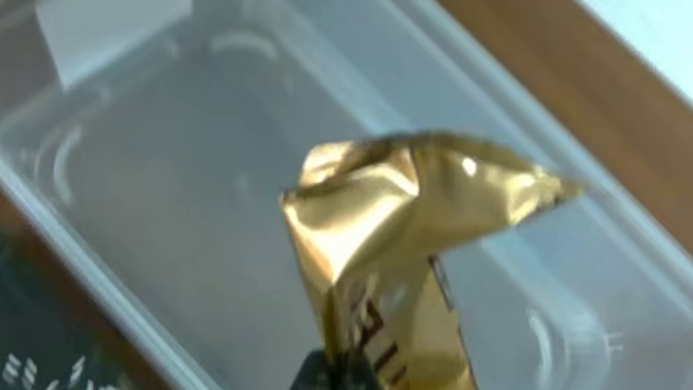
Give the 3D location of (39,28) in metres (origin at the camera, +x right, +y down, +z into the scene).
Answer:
(-0.125, -0.068, 0.228)

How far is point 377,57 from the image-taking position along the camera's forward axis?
0.320 meters

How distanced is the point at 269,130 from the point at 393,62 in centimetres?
8.0

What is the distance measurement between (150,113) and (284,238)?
101 millimetres

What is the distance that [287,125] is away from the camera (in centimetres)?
33.3

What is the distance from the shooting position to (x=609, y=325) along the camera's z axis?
12.56 inches

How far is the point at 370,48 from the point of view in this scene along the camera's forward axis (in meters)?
0.319

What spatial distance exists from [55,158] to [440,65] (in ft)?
0.663

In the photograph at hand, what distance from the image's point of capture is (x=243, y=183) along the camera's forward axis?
0.314 m

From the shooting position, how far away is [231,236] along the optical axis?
0.303m

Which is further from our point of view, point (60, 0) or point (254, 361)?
point (254, 361)

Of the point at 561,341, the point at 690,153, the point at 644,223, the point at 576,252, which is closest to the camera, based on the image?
the point at 644,223

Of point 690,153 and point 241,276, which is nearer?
point 241,276

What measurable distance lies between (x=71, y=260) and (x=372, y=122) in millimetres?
204

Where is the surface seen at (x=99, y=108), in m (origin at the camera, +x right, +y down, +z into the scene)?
(-0.133, -0.047, 0.304)

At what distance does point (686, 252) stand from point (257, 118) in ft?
1.004

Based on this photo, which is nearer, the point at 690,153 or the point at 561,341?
the point at 561,341

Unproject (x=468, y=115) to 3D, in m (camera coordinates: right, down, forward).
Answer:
(0.064, -0.042, 0.297)

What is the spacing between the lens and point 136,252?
287mm

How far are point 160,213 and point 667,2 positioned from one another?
37.4 centimetres

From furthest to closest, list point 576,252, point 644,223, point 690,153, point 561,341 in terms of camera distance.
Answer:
point 690,153
point 561,341
point 576,252
point 644,223

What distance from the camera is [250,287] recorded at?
11.70 inches

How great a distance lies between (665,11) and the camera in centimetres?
40.9
